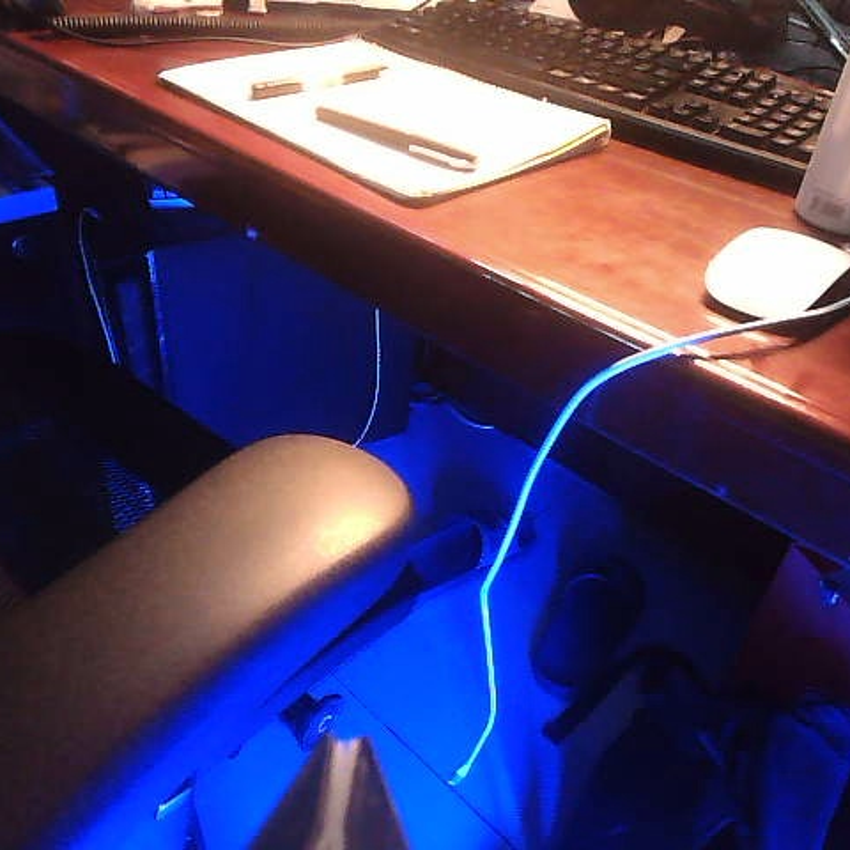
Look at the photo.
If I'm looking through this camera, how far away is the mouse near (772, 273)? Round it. I'd say 17 inches.
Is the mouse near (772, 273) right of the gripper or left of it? I'm going with right.
